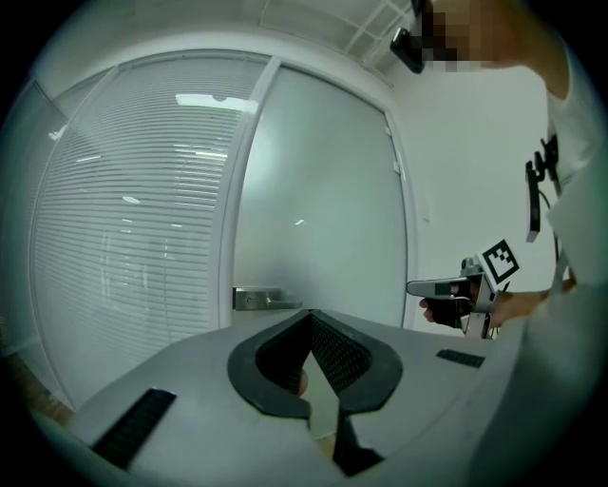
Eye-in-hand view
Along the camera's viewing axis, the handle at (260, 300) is sixteen inches out.
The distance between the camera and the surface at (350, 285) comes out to twenty-one inches.
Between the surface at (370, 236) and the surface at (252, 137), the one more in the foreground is the surface at (252, 137).
